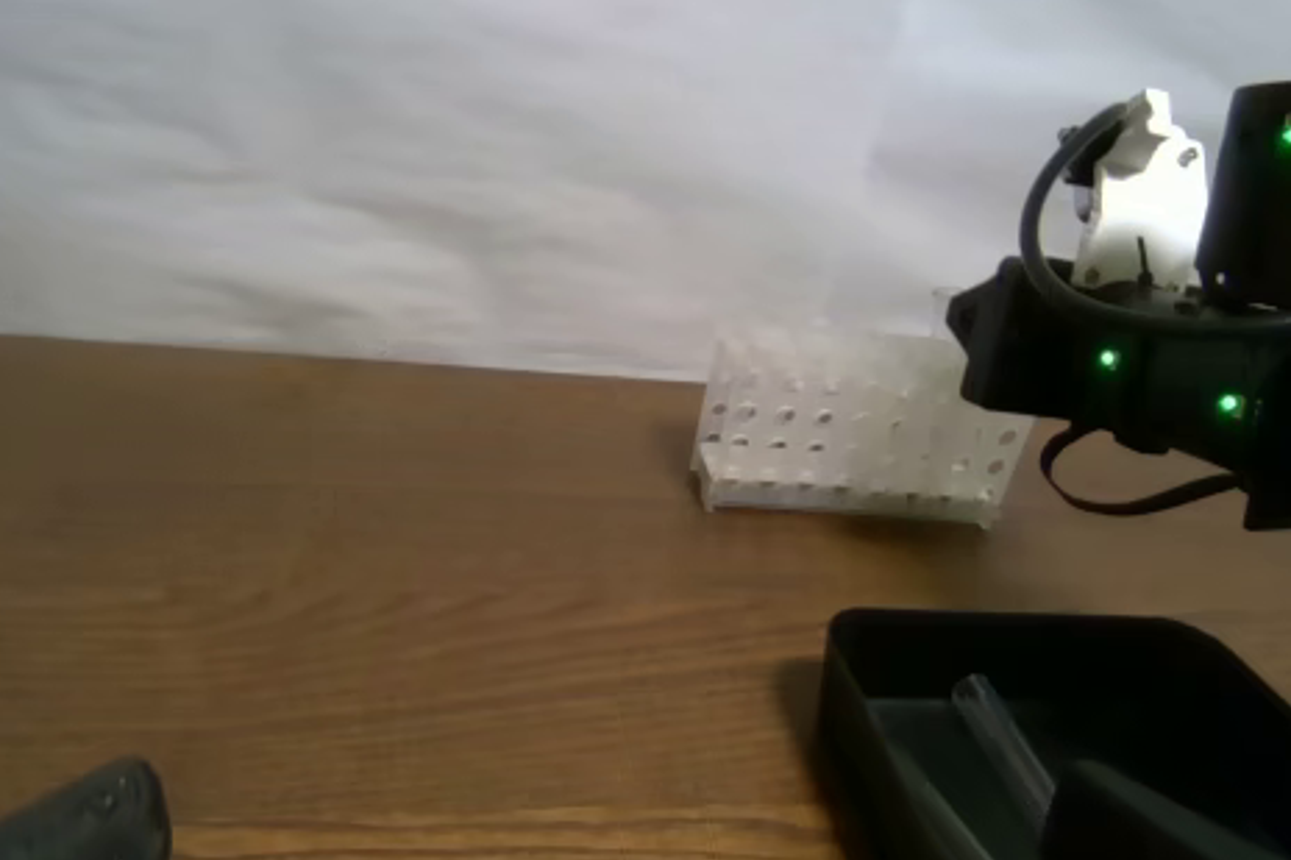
Judging by the image, how wide do you think the white perforated plastic rack is?
=> 100 mm.
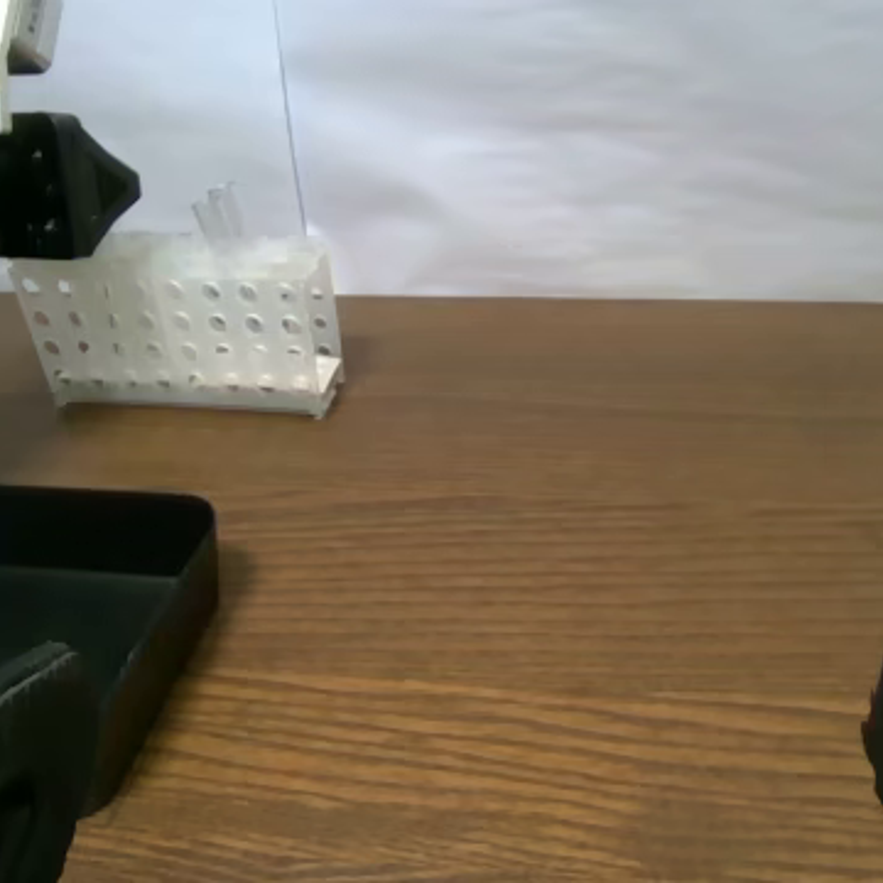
Judging by the image, how wide do you think the white perforated rack is?
=> 99 mm.
